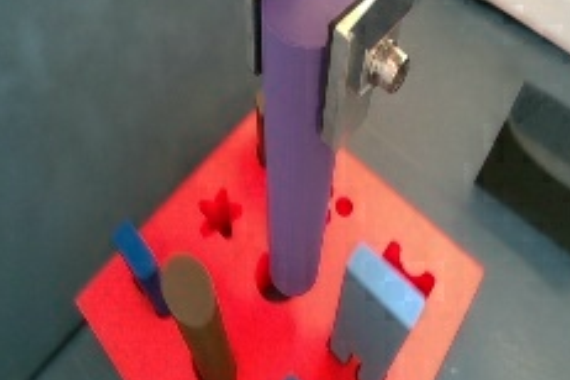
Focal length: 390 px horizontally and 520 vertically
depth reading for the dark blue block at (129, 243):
26 cm
